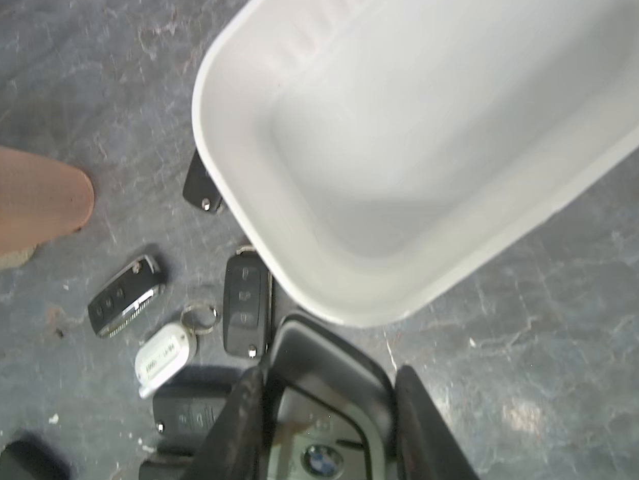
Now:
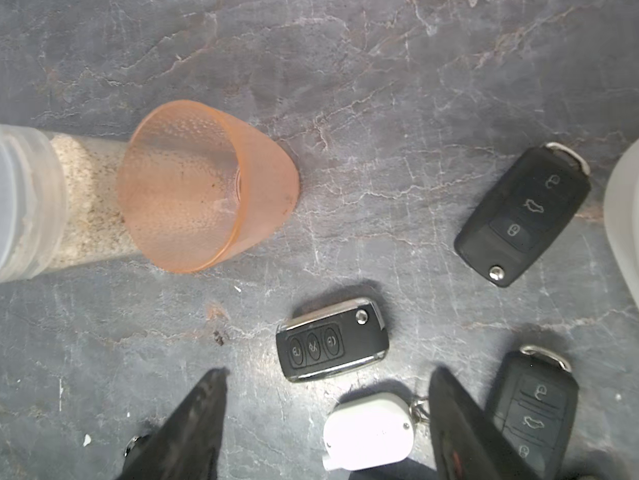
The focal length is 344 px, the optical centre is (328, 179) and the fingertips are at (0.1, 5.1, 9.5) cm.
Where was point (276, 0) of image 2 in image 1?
[54, 59]
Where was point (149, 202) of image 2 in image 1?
out of view
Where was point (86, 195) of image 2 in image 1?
out of view
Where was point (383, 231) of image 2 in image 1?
[151, 204]
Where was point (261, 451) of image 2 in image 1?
[105, 410]
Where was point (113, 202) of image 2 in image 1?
out of view
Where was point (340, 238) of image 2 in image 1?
[126, 219]
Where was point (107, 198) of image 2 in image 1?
out of view
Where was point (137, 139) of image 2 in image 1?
out of view
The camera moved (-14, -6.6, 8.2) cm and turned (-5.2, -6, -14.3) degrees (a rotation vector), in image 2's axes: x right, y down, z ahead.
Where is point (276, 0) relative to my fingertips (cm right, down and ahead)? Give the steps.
Match in image 1: (54, 59)
Lens distortion: small
Corrected for the turn = (54, 59) rotated by (5.2, 6, 14.3) degrees = (138, -26)
Disparity in x = 138 − 276 = -138 px
Pixels from centre = 138 − 328 = -190 px
Depth = (focal length × move right − pixels from centre × move ahead) ÷ disparity = (344 × (-14) − (-190) × 8.2) ÷ (-138) = (-4816 − (-1558)) ÷ (-138) = -3258 ÷ (-138) = 23.6 cm
Right of the camera ≈ -3.6 cm
Down from the camera ≈ -11.5 cm
From the fingertips = (right, down, depth) − fingertips = (-3.6, -11.5, 23.6) − (0.1, 5.1, 9.5) = (-3.7, -16.6, 14.1) cm
Is that point where the fingertips would close? no
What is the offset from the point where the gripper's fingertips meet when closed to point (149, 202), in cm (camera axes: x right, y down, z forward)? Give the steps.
Match in image 1: out of view, so can't triangulate
Depth by eye ≈ 17.7 cm
Right of the camera = (x − centre x) × depth ÷ focal length = (149 − 328) × 17.7 ÷ 344 = -9.2 cm
Down from the camera = (y − centre y) × depth ÷ focal length = (202 − 179) × 17.7 ÷ 344 = 1.2 cm
From the fingertips = (right, down, depth) − fingertips = (-9.2, 1.2, 17.7) − (0.1, 5.1, 9.5) = (-9.3, -3.9, 8.2) cm
Is that point where the fingertips would close? no
